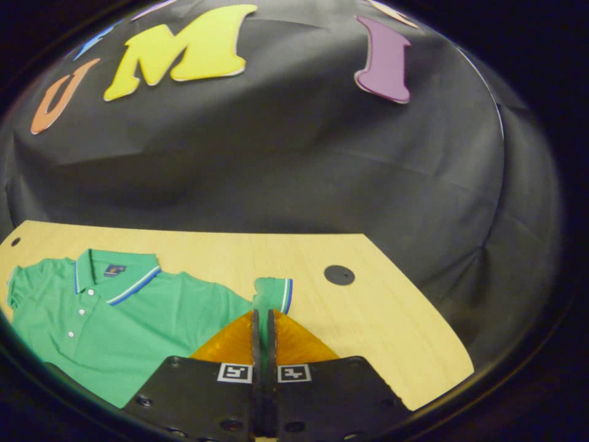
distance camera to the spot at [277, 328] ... 11 cm
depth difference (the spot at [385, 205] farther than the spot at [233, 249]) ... 9 cm
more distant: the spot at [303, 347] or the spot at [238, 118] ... the spot at [238, 118]
